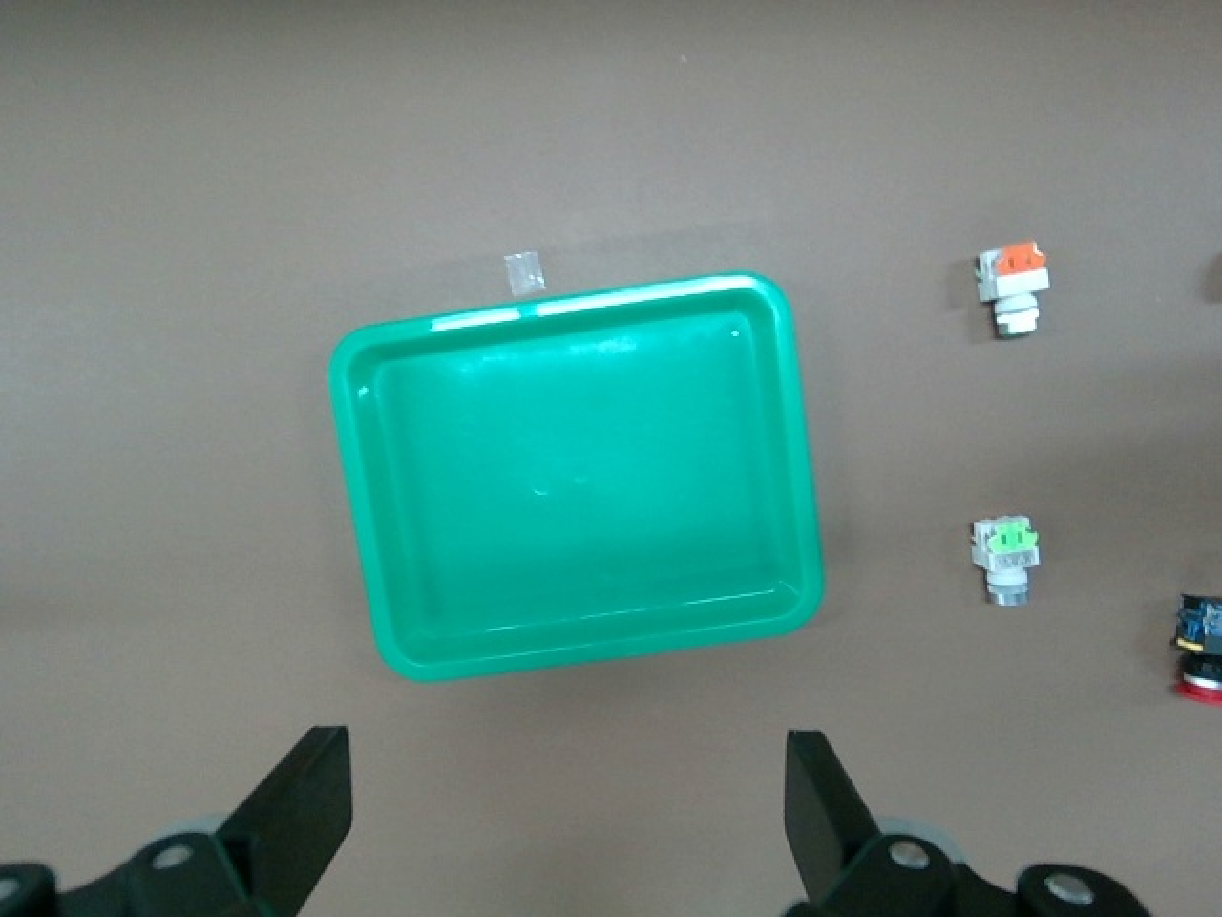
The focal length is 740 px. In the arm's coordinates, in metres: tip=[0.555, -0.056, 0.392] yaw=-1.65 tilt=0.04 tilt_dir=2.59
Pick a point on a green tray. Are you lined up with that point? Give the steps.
Green tray: pixel (579, 469)
Where the gripper would land: (613, 484)
Offset right in the picture ≈ -0.025 m
Offset up in the picture ≈ 0.012 m
Picture right, in the arm's axes = (cos(yaw), sin(yaw)) = (cos(-1.65), sin(-1.65)) = (-0.079, -0.997)
Picture up, in the arm's axes = (-sin(yaw), cos(yaw)) = (0.997, -0.079)
Move = offset right × picture right + offset up × picture up = -0.025 × (-0.079, -0.997) + 0.012 × (0.997, -0.079) = (0.014, 0.024) m
Goal = tip + move = (0.555, -0.056) + (0.014, 0.024) = (0.569, -0.032) m
Length of the move = √(0.014² + 0.024²) = 0.028 m
Lined up (within 0.02 m)? 0.028 ≥ 0.02, so no
